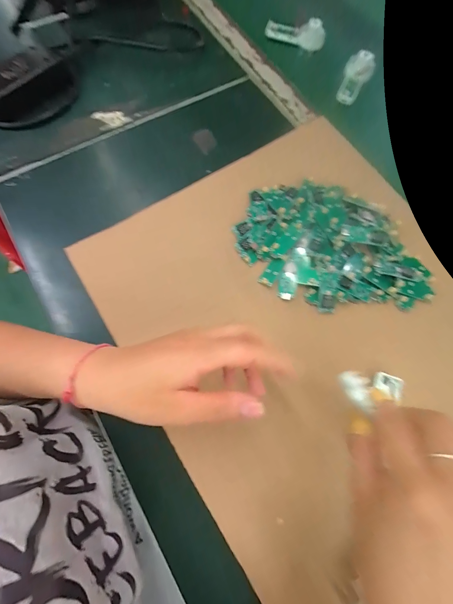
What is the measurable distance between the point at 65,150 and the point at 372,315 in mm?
433

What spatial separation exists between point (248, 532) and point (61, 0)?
2.286ft

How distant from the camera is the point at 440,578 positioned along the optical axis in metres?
0.116

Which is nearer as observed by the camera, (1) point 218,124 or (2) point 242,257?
(2) point 242,257

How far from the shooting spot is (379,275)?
0.292m

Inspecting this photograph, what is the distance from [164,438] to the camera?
264mm

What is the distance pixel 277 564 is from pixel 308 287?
25.7cm

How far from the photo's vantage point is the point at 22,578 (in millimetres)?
134

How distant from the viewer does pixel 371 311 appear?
0.943 ft

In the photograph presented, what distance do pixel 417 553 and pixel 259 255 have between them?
0.254m

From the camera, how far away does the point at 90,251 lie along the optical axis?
0.302 metres

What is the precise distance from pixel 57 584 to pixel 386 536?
7.32 inches

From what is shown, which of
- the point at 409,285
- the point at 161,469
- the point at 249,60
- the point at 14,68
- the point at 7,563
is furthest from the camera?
the point at 249,60

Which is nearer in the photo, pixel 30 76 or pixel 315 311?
pixel 315 311

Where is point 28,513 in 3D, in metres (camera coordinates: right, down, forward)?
(-0.120, 0.128, 0.153)

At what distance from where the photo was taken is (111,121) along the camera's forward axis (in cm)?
34.7

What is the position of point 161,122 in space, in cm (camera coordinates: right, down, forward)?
(-9.3, -25.7, 36.0)

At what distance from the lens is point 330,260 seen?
0.291 metres

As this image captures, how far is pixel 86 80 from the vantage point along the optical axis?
1.180 ft

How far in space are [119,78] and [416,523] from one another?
1.882 ft

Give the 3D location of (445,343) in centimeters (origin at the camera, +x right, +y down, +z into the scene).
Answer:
(24.3, 4.6, 28.0)

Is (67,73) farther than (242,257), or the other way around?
(67,73)

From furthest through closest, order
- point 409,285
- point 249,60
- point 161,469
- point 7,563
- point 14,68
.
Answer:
point 249,60 > point 14,68 > point 409,285 > point 161,469 > point 7,563
